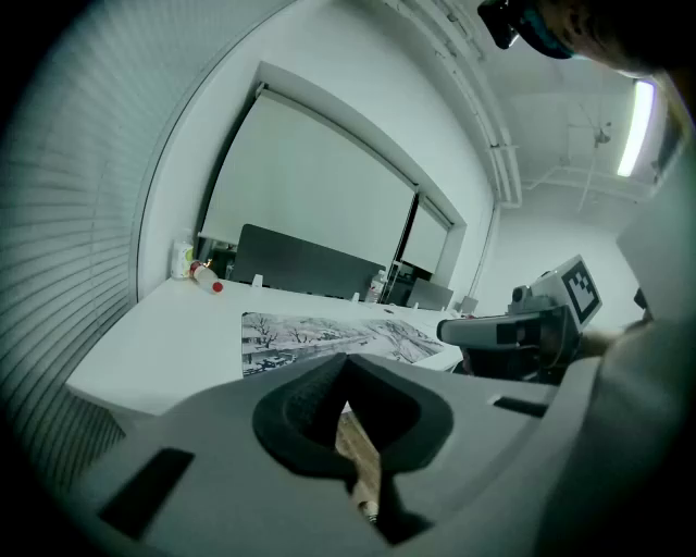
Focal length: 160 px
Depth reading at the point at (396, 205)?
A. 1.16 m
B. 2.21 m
A

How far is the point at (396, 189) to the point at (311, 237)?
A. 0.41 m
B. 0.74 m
B

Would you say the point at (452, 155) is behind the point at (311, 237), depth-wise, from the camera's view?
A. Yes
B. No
A

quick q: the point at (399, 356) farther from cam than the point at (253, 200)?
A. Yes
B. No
B

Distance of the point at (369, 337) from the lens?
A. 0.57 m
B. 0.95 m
A

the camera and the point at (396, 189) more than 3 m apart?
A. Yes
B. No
B

